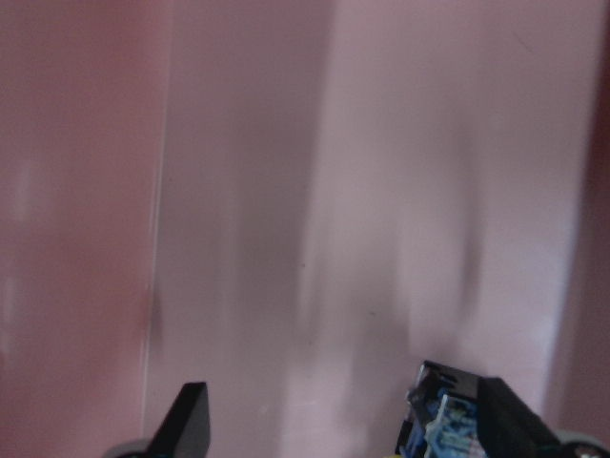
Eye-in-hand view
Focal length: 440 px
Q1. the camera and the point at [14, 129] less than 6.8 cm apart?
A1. Nope

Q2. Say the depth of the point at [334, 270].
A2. 16.8 cm

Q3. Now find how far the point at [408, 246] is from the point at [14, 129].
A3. 12.9 cm

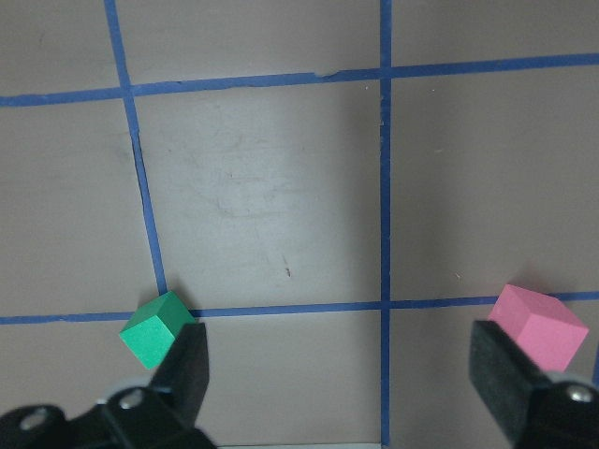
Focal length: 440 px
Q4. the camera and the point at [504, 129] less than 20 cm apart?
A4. Nope

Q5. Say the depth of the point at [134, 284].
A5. 48.0 cm

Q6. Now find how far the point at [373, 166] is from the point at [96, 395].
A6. 42.9 cm

